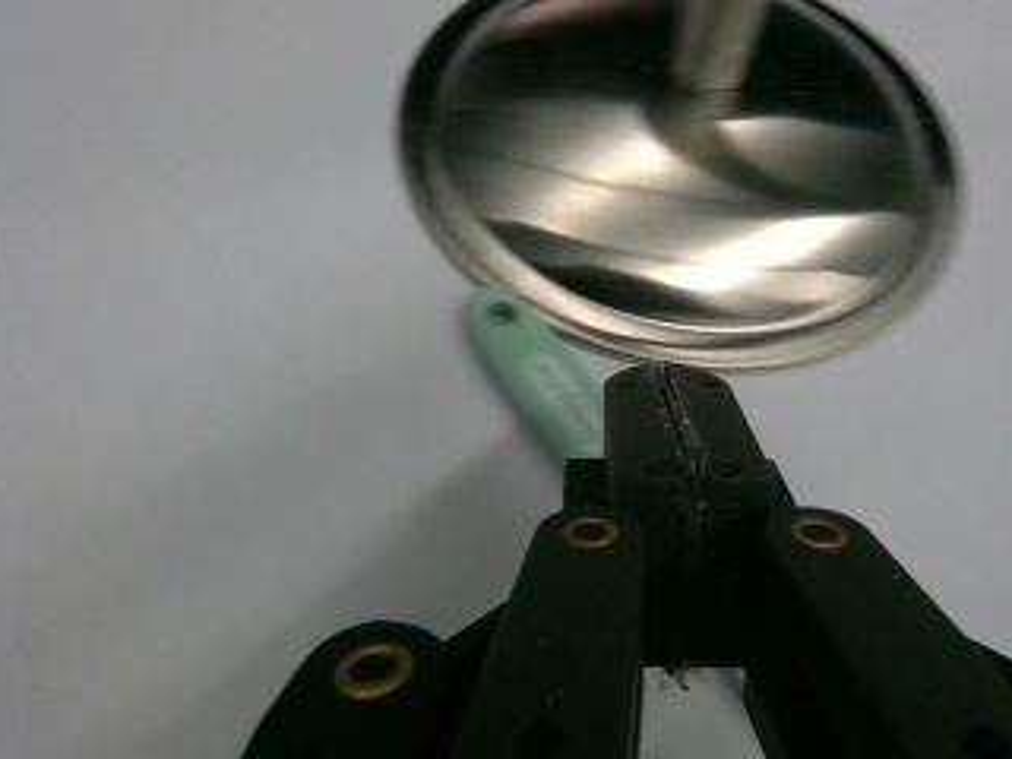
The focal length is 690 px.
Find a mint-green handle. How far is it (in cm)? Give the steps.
Pixel: (539, 371)
Endpoints: (508, 397), (572, 345)
Apparent size = sqrt((572 - 508)^2 + (397 - 345)^2) = 82 px
True size ≈ 1.8 cm
Depth = focal length * true size / apparent size = 690 * 1.8 / 82 = 15.1 cm
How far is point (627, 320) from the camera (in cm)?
15.3
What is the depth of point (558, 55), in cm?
18.7
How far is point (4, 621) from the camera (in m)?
0.118
